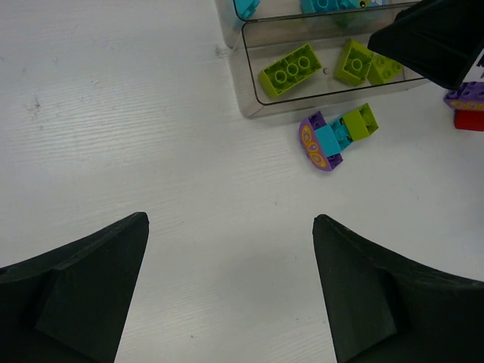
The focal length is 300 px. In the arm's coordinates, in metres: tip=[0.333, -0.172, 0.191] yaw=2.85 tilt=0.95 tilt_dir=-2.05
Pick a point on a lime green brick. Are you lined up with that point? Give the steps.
Lime green brick: pixel (293, 69)
Spot straight below the gripper: (193, 208)
Gap right in the picture ≈ 0.102 m
Gap up in the picture ≈ 0.151 m
Picture right, in the arm's axes = (cos(yaw), sin(yaw)) = (cos(2.85), sin(2.85)) = (-0.958, 0.287)
Picture up, in the arm's axes = (-sin(yaw), cos(yaw)) = (-0.287, -0.958)
Move = gap right · picture right + gap up · picture up = 0.102 · (-0.958, 0.287) + 0.151 · (-0.287, -0.958) = (-0.141, -0.115) m
Target = tip + move = (0.333, -0.172) + (-0.141, -0.115) = (0.192, -0.287) m
Distance to move = √((-0.141)² + (-0.115)²) = 0.182 m
Lined up (within 0.02 m)? 0.182 ≥ 0.02, so no
